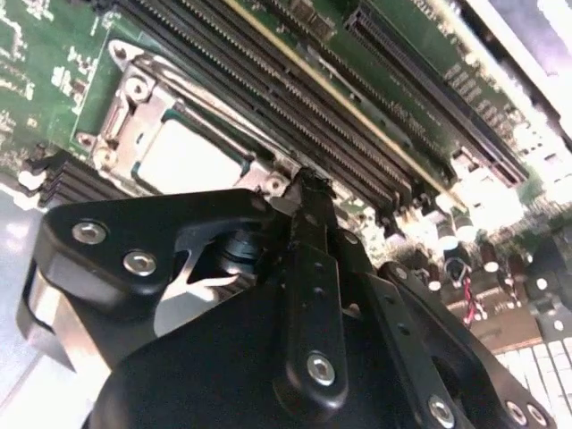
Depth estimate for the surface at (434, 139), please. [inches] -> 5.5 in.
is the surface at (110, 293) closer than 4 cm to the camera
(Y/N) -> N
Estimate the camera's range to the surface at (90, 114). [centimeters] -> I'd say 16.1 cm.
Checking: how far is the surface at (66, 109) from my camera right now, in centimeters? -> The surface at (66, 109) sits about 16.2 cm away.
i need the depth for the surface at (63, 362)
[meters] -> About 0.078 m.
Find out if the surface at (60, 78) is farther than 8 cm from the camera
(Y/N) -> Y
